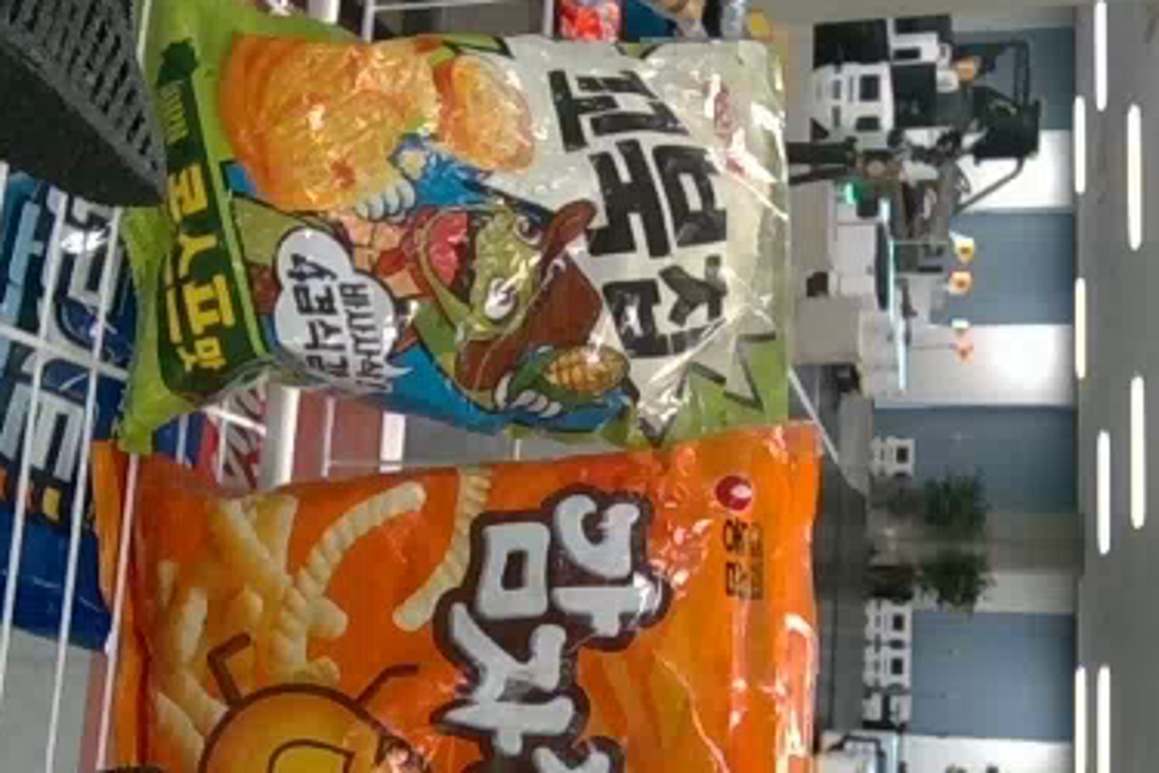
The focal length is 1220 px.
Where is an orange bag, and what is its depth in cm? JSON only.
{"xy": [458, 691], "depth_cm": 35.7}
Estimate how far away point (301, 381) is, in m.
0.381
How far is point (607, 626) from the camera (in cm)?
35.8
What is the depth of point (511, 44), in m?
0.411
